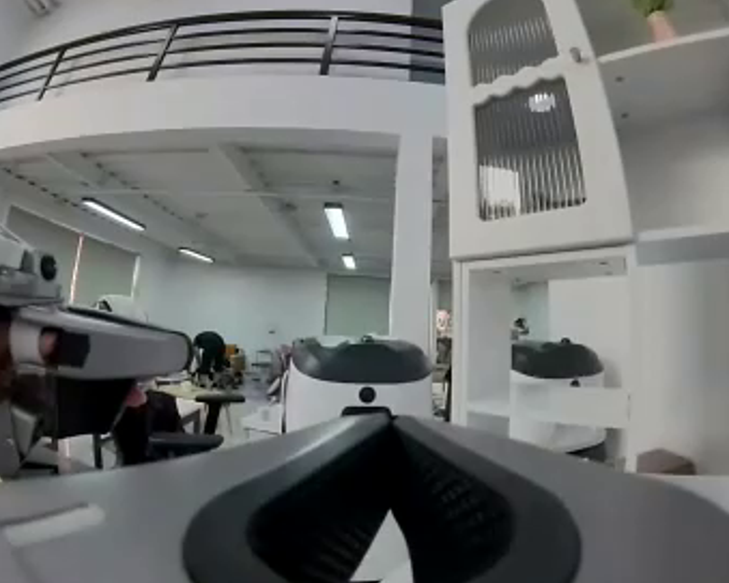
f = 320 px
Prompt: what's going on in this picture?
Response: it's a robot gripper's view of a bright indoor workspace, with a white cabinet on the right, an upper level above and a few people and desks in the background.

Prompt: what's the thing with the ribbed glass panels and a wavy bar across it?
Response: it's a white cabinet door.

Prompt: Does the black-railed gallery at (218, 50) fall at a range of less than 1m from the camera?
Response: no

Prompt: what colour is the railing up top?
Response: black

